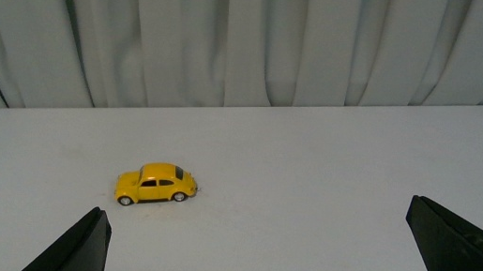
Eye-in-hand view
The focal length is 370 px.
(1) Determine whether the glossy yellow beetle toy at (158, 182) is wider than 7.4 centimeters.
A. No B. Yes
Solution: A
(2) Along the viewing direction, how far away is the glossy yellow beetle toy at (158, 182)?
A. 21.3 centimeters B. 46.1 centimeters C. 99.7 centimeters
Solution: B
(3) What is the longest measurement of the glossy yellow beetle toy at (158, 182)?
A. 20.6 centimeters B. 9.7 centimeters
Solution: B
